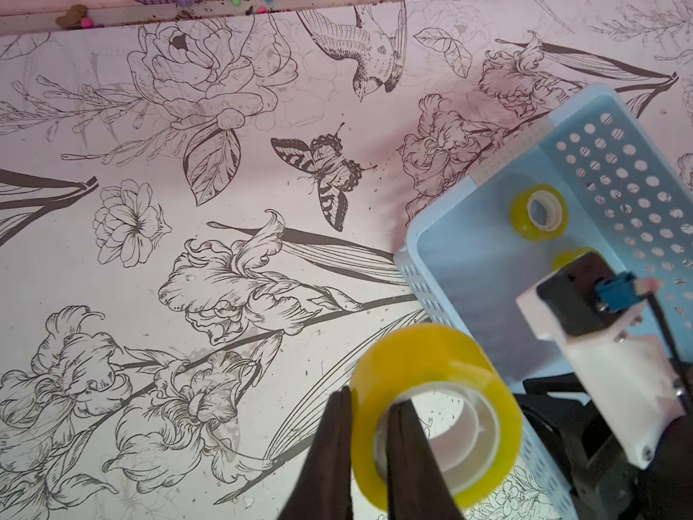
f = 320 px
With the camera looking straight north, which compass direction, west or east, leads from the big yellow tape roll at (425, 357) toward the small yellow tape roll at (536, 228)? -> east
To lose sight of the blue basket at (466, 262) as quickly as possible by panning, which way should the camera go, left or right? -> left
Which direction word would mislead someone about where the small yellow tape roll at (536, 228) is relative to the big yellow tape roll at (425, 357), left or right? -> left
Would a stick that only spans the distance from the camera to the big yellow tape roll at (425, 357) be long enough to touch the small yellow tape roll at (536, 228) from the camera? -> no
